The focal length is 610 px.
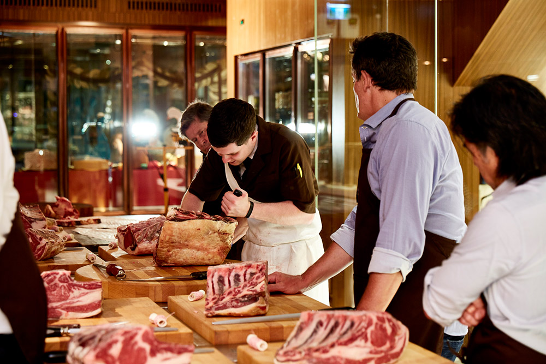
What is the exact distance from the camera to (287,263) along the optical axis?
131 inches

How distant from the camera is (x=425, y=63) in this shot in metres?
3.87

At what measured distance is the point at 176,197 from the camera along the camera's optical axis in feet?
35.3

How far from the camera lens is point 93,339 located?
4.87 feet

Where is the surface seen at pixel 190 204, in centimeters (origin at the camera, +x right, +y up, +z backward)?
(-48, -13, -355)

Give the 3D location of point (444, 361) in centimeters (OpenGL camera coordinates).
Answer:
(44, -46, -156)

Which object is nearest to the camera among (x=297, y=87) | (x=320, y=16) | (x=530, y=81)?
(x=530, y=81)

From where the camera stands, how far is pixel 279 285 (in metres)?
2.34

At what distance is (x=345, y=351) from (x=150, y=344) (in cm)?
48

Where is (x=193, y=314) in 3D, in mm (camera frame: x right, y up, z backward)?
(-262, -436, -2014)

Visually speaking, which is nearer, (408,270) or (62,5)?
(408,270)

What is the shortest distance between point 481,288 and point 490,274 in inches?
2.1

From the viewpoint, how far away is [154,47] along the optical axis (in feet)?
34.0

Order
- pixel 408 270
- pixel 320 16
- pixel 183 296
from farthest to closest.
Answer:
pixel 320 16
pixel 183 296
pixel 408 270

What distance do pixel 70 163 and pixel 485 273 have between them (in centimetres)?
950

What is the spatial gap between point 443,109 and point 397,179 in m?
2.07

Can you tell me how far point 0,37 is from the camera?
32.0ft

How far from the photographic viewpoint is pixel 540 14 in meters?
3.36

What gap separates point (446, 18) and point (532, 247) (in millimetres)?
2743

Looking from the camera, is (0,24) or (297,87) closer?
(297,87)

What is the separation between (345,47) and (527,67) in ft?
4.87

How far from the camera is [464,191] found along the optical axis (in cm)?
390

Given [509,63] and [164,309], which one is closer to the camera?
[164,309]
